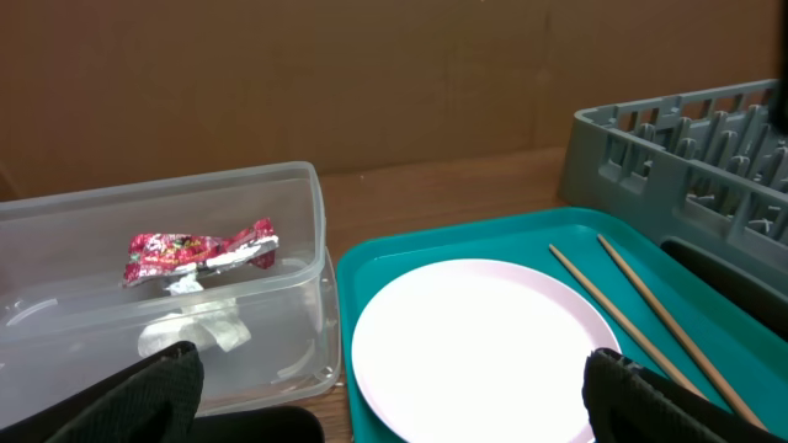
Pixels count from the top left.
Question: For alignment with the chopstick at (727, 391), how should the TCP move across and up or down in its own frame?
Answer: Shift 0.215 m right and 0.139 m down.

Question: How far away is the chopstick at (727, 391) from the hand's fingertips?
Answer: approx 0.279 m

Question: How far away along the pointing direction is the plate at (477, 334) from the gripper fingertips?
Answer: 0.171 m or so.

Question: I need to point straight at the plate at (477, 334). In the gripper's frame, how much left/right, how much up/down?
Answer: You'd move 0.064 m right and 0.143 m down.

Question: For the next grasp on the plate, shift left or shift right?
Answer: Pretty sure it's right.

